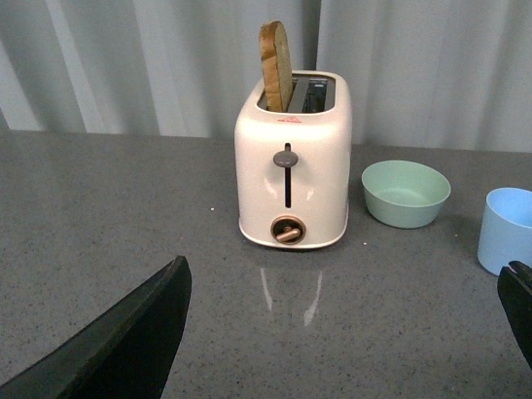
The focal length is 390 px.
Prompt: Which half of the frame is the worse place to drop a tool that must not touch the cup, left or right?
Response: right

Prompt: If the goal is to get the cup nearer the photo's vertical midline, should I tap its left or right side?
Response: right

